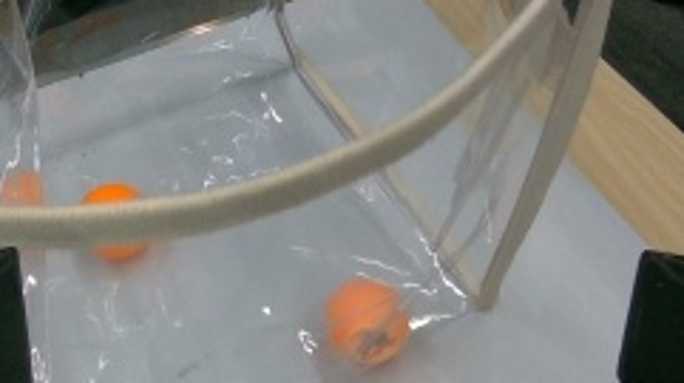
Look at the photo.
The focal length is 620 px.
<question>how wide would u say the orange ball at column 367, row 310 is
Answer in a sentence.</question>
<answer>A grasp on the orange ball at column 367, row 310 requires a jaw opening of about 41 mm.</answer>
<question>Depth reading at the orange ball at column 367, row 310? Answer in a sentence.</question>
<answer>The estimated depth of the orange ball at column 367, row 310 from the camera is 326 mm.</answer>
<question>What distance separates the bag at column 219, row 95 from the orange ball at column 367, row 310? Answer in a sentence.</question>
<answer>The orange ball at column 367, row 310 lies at a distance from the bag at column 219, row 95 of about 176 mm.</answer>
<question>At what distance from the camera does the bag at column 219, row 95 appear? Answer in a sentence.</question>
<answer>Measured from the camera, the bag at column 219, row 95 is 406 mm away.</answer>
